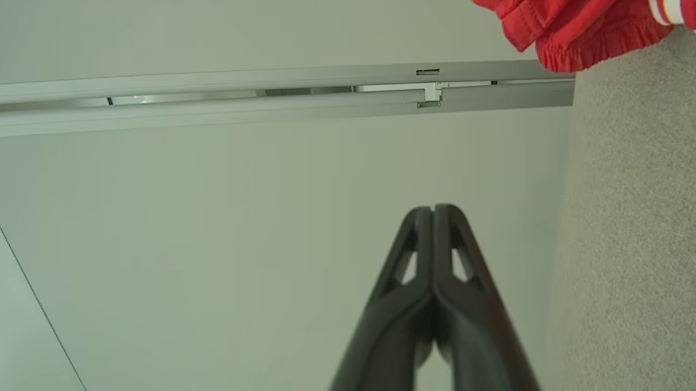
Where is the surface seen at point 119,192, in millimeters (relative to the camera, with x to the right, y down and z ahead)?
(-347, -6, 798)

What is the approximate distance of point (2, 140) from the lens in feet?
2.561

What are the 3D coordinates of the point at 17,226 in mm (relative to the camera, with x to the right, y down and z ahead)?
(-522, 49, 841)

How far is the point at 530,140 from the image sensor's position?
0.711 meters

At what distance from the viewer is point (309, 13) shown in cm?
67.4

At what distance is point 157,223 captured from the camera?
815mm

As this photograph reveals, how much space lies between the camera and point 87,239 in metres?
0.837

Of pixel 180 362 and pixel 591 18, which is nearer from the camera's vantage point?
pixel 591 18

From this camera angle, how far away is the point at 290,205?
0.783 m

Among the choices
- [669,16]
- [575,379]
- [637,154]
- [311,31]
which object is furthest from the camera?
[311,31]

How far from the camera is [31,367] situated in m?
0.955

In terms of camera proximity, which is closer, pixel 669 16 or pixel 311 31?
pixel 669 16

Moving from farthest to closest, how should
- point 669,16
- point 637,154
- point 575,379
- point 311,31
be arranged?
point 311,31 > point 575,379 > point 637,154 > point 669,16

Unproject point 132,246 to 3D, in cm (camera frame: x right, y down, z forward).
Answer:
(-34.1, 8.1, 83.5)

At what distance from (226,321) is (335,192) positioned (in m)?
0.313

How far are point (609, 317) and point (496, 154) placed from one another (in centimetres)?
44.3

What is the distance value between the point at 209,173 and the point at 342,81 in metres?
0.250

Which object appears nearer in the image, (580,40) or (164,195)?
(580,40)

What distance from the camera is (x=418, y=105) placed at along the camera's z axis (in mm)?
703

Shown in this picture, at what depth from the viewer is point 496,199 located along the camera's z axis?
29.59 inches

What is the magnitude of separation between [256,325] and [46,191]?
38.9cm

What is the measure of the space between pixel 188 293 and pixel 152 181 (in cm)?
20.6

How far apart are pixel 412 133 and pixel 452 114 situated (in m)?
0.066
